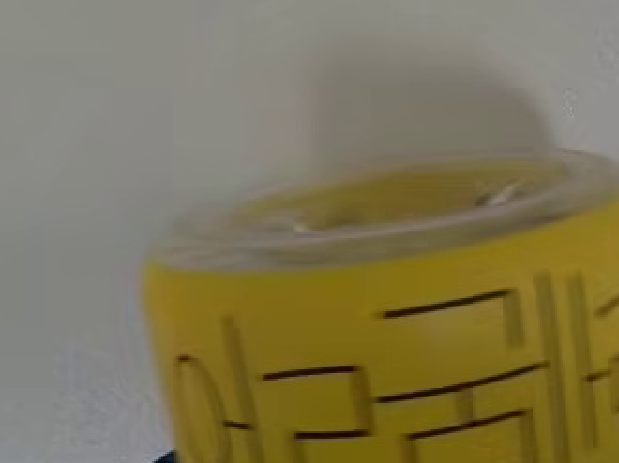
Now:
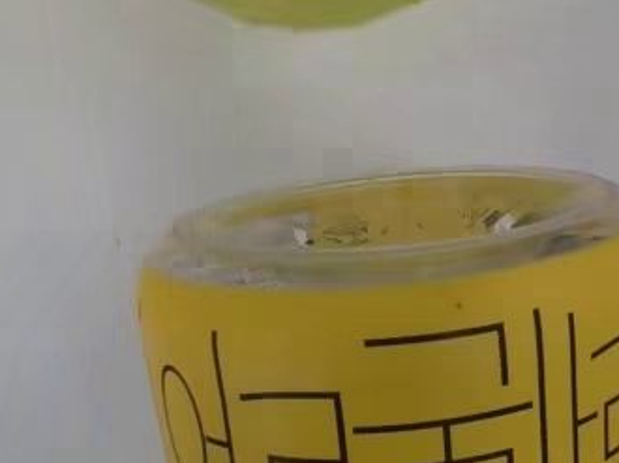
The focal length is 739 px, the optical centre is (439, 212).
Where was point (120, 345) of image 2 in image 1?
out of view
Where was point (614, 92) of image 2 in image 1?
out of view
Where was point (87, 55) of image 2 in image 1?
out of view
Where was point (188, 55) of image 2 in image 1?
out of view
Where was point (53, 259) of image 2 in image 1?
out of view
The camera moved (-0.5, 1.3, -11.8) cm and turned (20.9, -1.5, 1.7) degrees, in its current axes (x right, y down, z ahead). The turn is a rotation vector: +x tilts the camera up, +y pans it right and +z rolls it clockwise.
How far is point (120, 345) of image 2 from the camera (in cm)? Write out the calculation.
Same point in image 1: out of view, so can't triangulate
Depth by eye ≈ 24.2 cm
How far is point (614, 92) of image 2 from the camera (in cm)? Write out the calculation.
Same point in image 1: out of view, so can't triangulate
Depth by eye ≈ 24.5 cm
